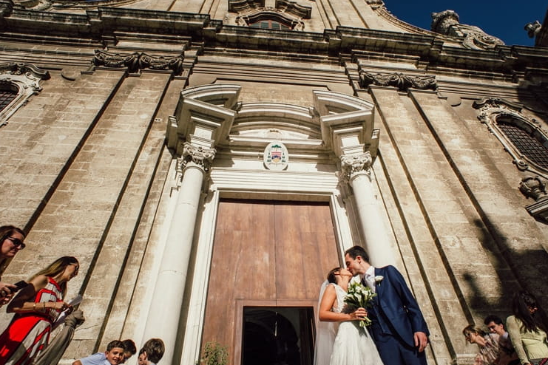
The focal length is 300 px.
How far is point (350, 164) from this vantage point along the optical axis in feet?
19.4

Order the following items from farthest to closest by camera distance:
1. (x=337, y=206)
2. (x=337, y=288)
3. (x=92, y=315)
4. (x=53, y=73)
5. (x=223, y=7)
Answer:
(x=223, y=7) → (x=53, y=73) → (x=337, y=206) → (x=92, y=315) → (x=337, y=288)

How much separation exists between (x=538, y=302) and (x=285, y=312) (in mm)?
6218

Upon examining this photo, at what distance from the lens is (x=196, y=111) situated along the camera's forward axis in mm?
6158

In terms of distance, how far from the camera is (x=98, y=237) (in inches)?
180

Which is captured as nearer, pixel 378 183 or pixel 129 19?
pixel 378 183

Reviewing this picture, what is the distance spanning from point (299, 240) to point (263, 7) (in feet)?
37.6

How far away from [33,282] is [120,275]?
163cm

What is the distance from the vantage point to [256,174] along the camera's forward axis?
254 inches

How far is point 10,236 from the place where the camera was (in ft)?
8.78

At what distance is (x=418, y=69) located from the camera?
9.19m

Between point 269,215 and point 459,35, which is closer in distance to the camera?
point 269,215

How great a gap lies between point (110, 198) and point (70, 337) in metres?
2.53

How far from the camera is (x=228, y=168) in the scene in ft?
21.6

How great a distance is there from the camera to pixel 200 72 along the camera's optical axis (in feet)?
28.1

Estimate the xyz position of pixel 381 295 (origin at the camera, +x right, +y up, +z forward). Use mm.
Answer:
(1105, -1158, 3051)

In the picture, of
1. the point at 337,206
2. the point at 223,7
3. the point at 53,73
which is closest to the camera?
the point at 337,206

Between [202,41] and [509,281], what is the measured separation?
939 centimetres

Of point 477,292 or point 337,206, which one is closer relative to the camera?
point 477,292

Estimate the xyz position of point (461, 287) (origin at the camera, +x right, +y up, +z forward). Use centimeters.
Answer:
(288, -162, 455)

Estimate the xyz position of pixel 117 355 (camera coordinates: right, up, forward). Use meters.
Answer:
(-1.71, -1.90, 3.38)

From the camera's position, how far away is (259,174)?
646 centimetres

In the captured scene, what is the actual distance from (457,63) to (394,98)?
3.76m
